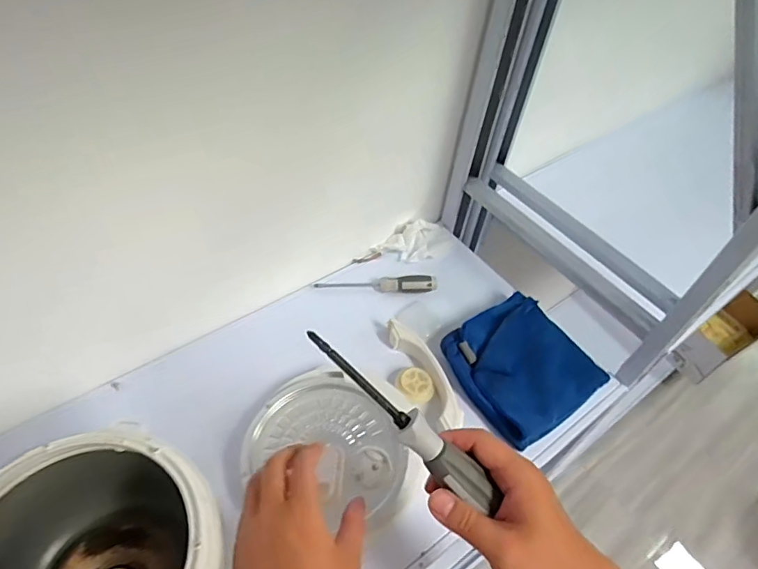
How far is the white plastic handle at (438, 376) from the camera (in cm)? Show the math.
Edges: (394, 318), (457, 428)
Physical size ≈ 16.7 cm
Apparent size = √((457 - 394)² + (428 - 318)²) = 127 px
Focal length ≈ 510 px
Depth = focal length · physical size / apparent size = 510 · 16.7 / 127 = 67.1 cm
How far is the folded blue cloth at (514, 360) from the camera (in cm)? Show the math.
Edges: (473, 316), (566, 418)
Physical size ≈ 18.8 cm
Apparent size = √((566 - 473)² + (418 - 316)²) = 138 px
Depth = focal length · physical size / apparent size = 510 · 18.8 / 138 = 69.5 cm
